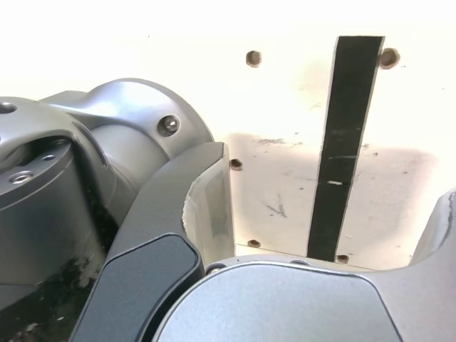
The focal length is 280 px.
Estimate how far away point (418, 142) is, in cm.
14.8
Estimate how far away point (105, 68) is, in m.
0.176
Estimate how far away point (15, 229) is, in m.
0.079
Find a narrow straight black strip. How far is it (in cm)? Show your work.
Pixel: (343, 150)
Opposite edges: (323, 141), (359, 149)
Span in the image = √((359 − 323)² + (149 − 141)²) = 37 px
Actual span ≈ 2.1 cm
Depth = focal length × actual span ÷ span in the image = 280 × 2.1 ÷ 37 = 15.9 cm
